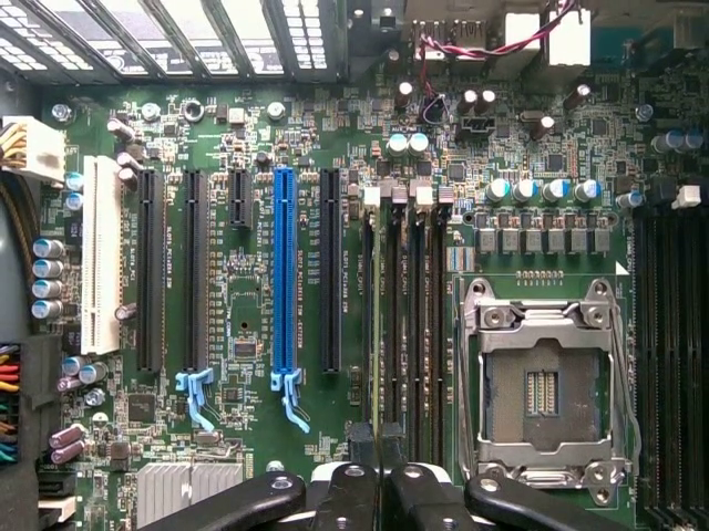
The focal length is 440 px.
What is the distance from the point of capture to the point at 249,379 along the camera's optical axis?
20.1cm

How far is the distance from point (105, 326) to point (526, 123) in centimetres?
21.3

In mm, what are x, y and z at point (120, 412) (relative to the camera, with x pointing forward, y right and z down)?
(201, -109, 66)

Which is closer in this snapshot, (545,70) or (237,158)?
(545,70)

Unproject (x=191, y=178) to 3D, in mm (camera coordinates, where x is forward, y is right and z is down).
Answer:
(195, -73, -41)

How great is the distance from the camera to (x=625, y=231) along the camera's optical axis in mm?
203

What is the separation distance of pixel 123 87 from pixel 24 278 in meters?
0.100

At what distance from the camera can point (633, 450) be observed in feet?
0.645

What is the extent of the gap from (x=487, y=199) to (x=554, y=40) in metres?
0.069

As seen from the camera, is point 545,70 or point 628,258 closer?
point 545,70

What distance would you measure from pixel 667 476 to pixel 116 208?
0.280 metres

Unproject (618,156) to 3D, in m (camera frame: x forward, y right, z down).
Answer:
(0.204, 0.125, -0.054)

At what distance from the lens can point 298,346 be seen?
7.93 inches

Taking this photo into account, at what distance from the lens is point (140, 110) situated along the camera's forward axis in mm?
205

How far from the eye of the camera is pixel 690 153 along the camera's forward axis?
0.667ft

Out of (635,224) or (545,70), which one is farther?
(635,224)

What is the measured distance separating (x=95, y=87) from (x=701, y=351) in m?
0.309

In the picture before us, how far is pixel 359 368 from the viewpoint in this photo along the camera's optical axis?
201 mm

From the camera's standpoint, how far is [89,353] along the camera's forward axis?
189 mm

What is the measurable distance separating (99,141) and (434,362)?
188mm

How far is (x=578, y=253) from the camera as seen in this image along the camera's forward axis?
0.662ft
